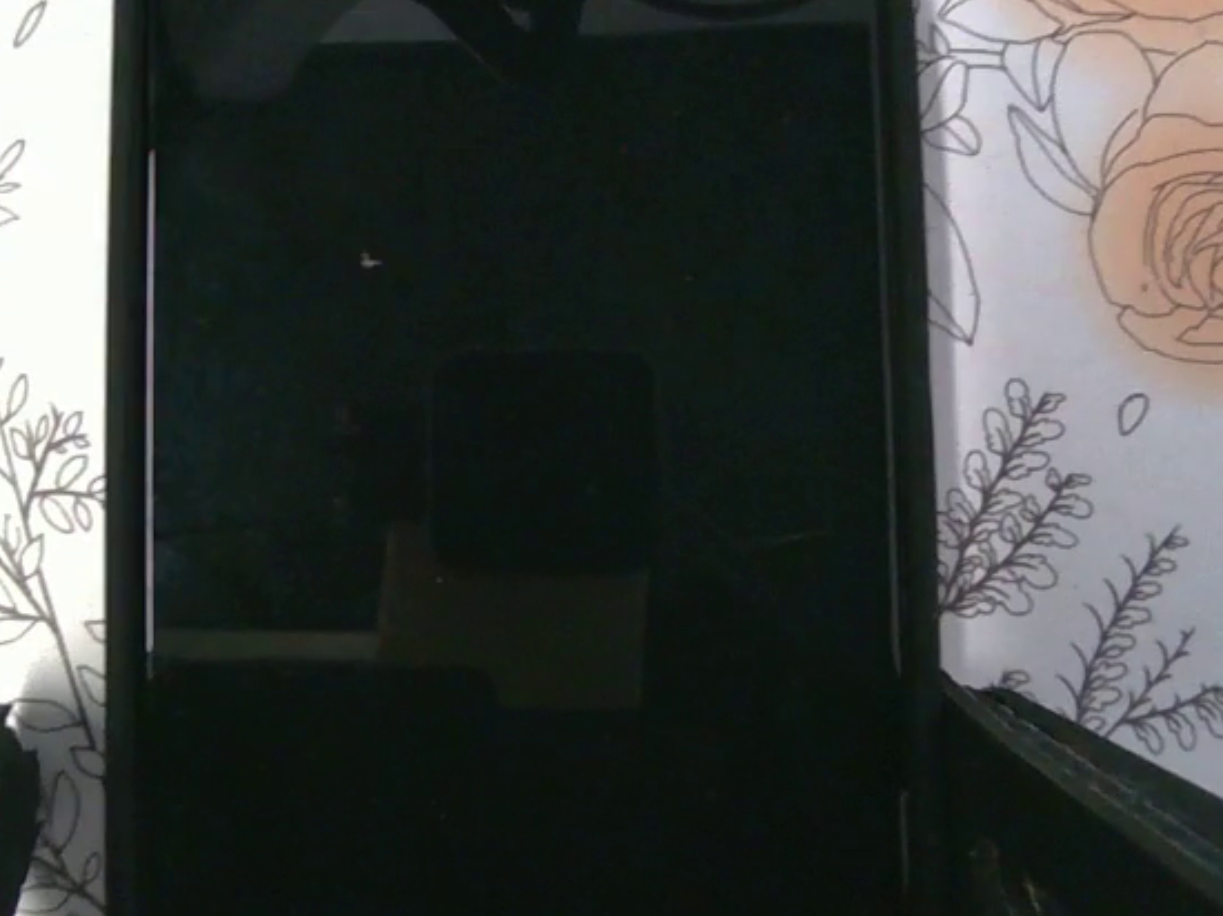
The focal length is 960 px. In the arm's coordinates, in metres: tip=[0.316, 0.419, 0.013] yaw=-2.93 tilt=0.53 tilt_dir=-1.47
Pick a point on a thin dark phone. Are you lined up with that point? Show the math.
Thin dark phone: at (528, 703)
Spot straight below the gripper: (490, 752)
Offset right in the image ≈ 0.004 m
Offset up in the image ≈ 0.005 m
Image right, in the arm's axes = (cos(yaw), sin(yaw)) = (cos(-2.93), sin(-2.93)) = (-0.978, -0.210)
Image up, in the arm's axes = (-sin(yaw), cos(yaw)) = (0.210, -0.978)
Move = offset right * image right + offset up * image up = 0.004 * (-0.978, -0.210) + 0.005 * (0.210, -0.978) = (-0.003, -0.006) m
New position = tip + move = (0.316, 0.419) + (-0.003, -0.006) = (0.313, 0.413) m
Length of the move = sqrt((-0.003)^2 + (-0.006)^2) = 0.007 m
Lined up (within 0.02 m)? 0.007 < 0.02, so yes
